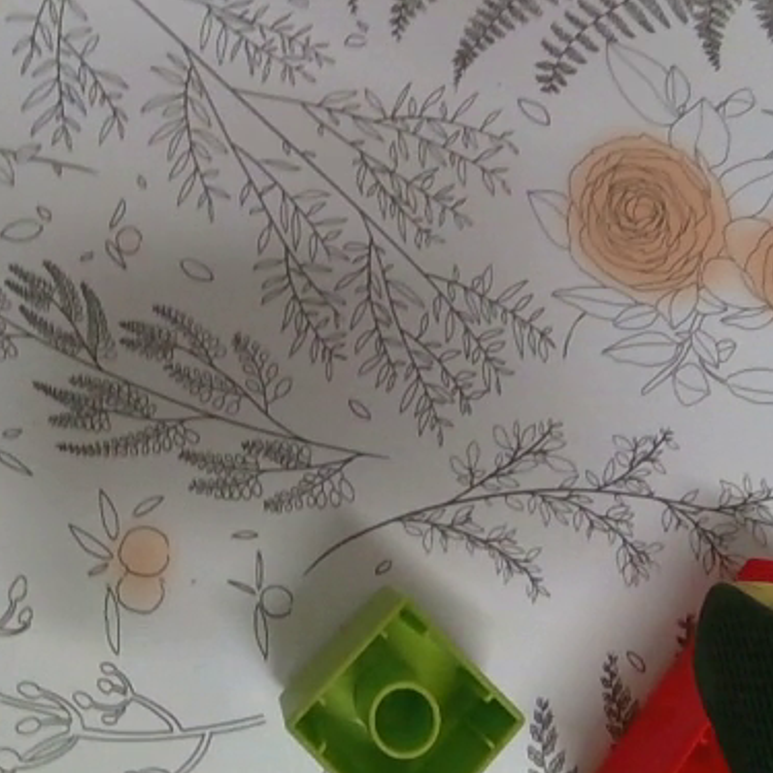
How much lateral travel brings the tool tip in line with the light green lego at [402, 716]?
right: 1.9 centimetres
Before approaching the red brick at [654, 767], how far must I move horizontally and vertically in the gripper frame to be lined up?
right: 7.0 centimetres / down: 7.4 centimetres
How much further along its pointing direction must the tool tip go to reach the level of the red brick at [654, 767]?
3.5 centimetres
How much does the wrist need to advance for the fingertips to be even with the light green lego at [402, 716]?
3.4 centimetres
